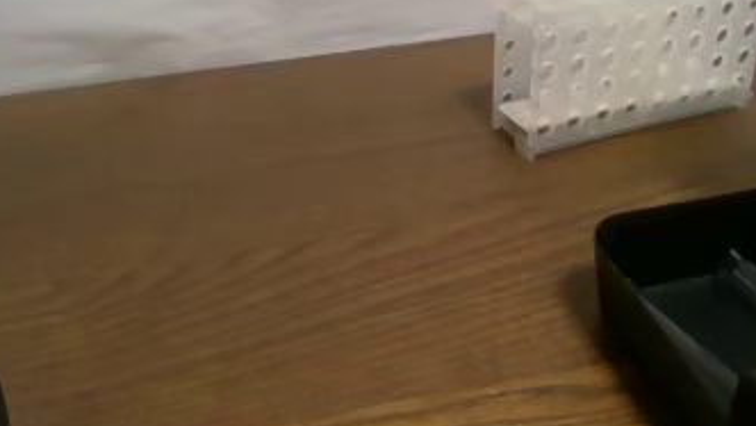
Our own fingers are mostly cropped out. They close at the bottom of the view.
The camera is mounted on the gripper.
Going 9.3 inches along the direction the fingers point: short of the white test tube rack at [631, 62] still? Write 1 for yes and 0 for no.
=> 1
Does the end effector have to travel left to line up with the white test tube rack? Write 1 for yes and 0 for no.
=> 0
